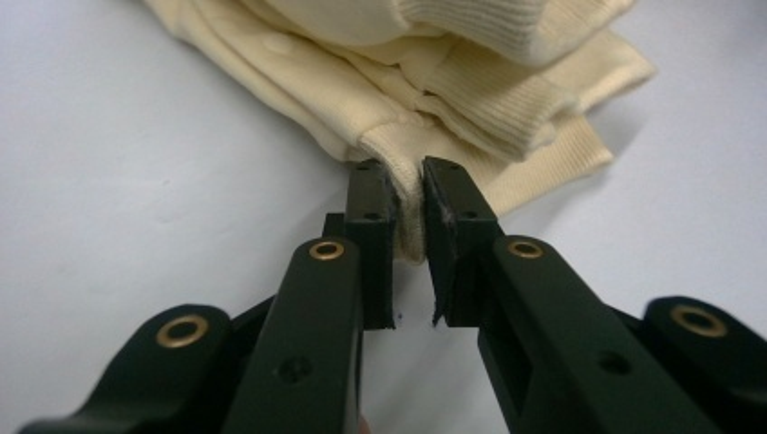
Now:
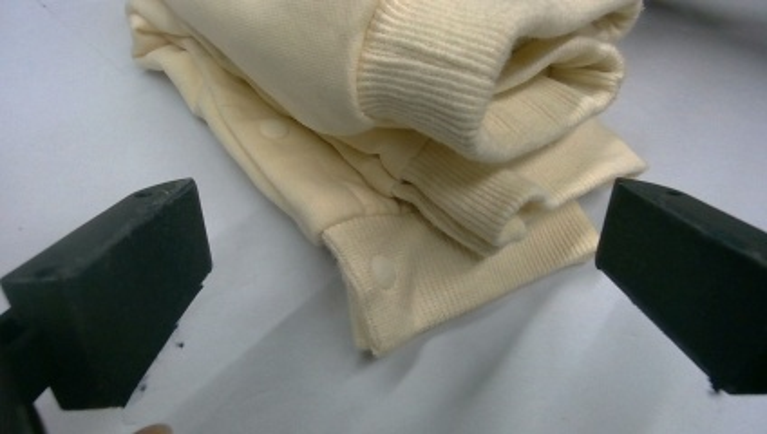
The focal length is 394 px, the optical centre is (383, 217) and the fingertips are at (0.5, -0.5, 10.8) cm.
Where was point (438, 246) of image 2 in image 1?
[464, 158]
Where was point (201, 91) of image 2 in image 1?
[182, 6]
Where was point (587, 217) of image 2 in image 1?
[593, 131]
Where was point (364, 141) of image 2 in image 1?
[384, 52]
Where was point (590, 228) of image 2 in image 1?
[598, 141]
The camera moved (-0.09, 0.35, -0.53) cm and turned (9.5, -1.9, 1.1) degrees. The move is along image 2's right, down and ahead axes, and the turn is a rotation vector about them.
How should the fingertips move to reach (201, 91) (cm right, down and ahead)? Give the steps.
In image 1: (182, 6)
Lens distortion: small
Without the rotation = (182, 6) rotated by (-9.5, 1.9, -1.1) degrees = (208, 90)
Parallax in x = 208 - 201 = 7 px, too small to triangulate
Estimated depth ≈ 14.8 cm
Right of the camera = (x - centre x) × depth / focal length = (201 - 383) × 14.8 / 394 = -6.8 cm
Down from the camera = (y - centre y) × depth / focal length = (91 - 217) × 14.8 / 394 = -4.7 cm
From the fingertips = (right, down, depth) - fingertips = (-6.8, -4.7, 14.8) - (0.5, -0.5, 10.8) = (-7.3, -4.2, 4.0) cm
Is that point where the fingertips would close? no
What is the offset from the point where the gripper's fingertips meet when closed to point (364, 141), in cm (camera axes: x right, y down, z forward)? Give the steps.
In image 1: (384, 52)
Lens distortion: too large to triangulate
Estimated depth ≈ 11.5 cm
Right of the camera = (x - centre x) × depth / focal length = (364 - 383) × 11.5 / 394 = -0.6 cm
Down from the camera = (y - centre y) × depth / focal length = (141 - 217) × 11.5 / 394 = -2.2 cm
From the fingertips = (right, down, depth) - fingertips = (-0.6, -2.2, 11.5) - (0.5, -0.5, 10.8) = (-1.1, -1.7, 0.7) cm
Is that point where the fingertips would close? maybe
